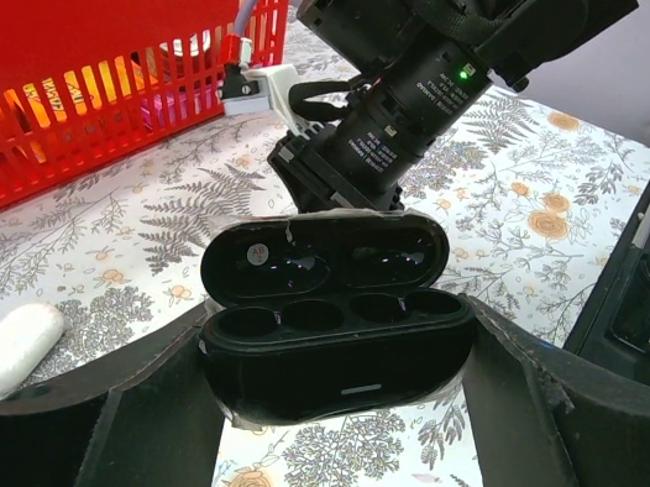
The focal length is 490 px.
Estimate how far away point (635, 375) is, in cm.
37.3
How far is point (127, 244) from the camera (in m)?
0.422
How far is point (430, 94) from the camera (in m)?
0.286
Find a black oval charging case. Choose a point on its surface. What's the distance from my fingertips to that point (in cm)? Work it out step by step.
Where the fingertips would meet: at (347, 305), depth ~ 14.9 cm
Black oval charging case: at (333, 328), depth ~ 11.4 cm
Ahead = object depth - fingertip depth = 11.4 - 14.9 = -3.5 cm
Right of the fingertips ~ -0.3 cm
Down from the fingertips ~ 0.1 cm
Total distance = sqrt(ahead**2 + right**2 + down**2) = sqrt((-3.5)**2 + (-0.3)**2 + 0.1**2) = 3.5 cm
